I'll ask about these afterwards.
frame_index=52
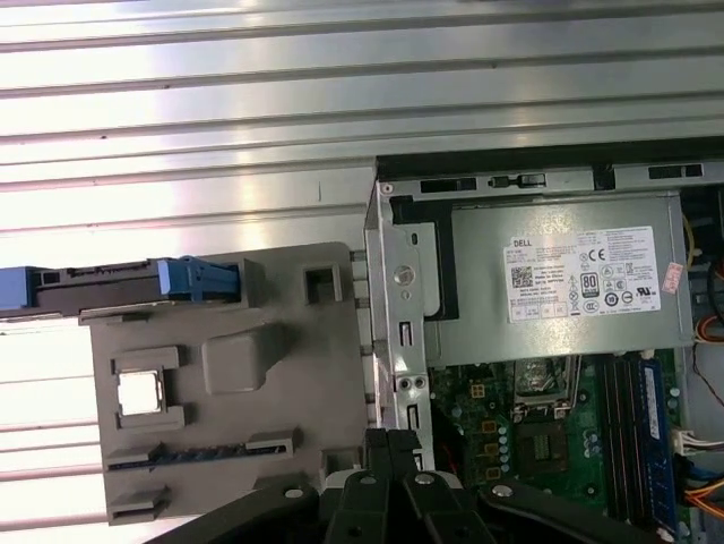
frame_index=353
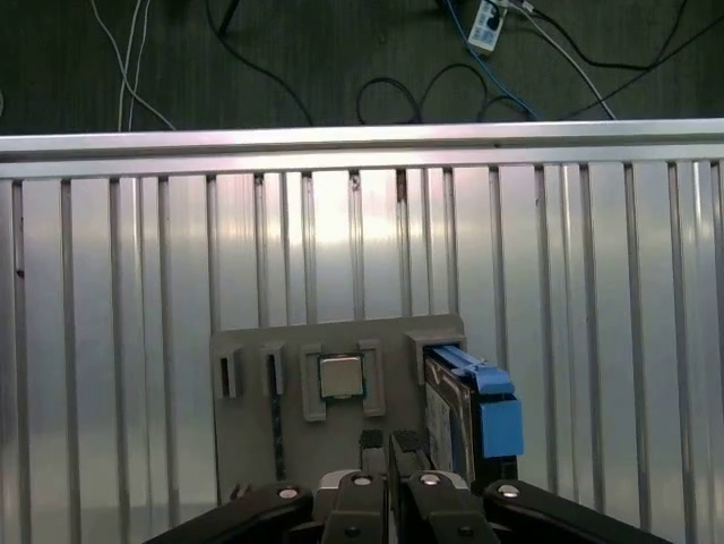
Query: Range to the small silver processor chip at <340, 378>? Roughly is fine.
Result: 35 cm
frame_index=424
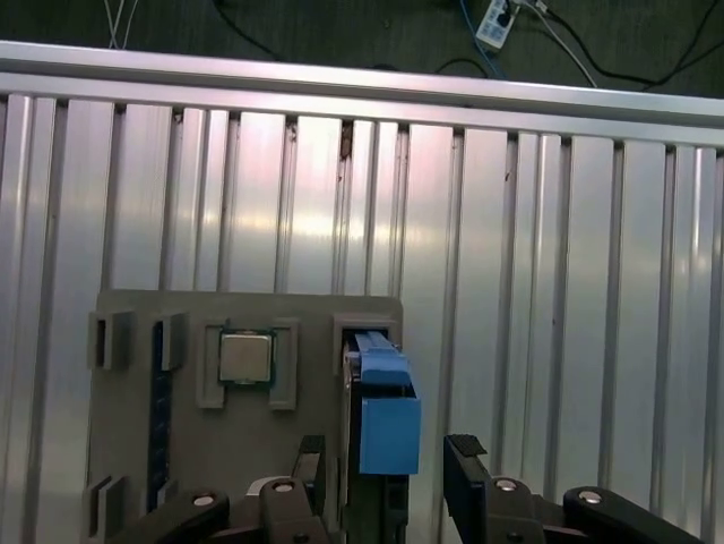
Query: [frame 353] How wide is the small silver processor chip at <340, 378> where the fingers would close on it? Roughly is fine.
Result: 3 cm
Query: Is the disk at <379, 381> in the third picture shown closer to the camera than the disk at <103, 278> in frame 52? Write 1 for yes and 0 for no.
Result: 1
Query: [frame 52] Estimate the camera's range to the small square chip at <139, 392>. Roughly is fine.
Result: 35 cm
